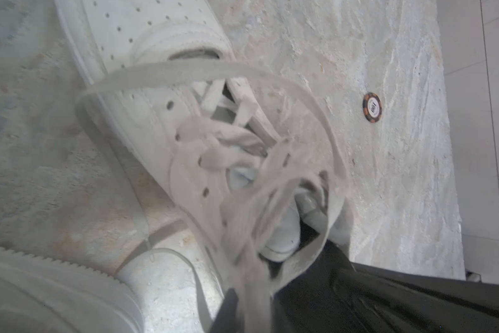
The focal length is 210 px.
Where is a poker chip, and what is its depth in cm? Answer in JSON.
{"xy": [372, 107], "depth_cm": 29.9}
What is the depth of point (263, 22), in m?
0.214
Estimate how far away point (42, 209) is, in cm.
13.4
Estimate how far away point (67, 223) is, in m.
0.140
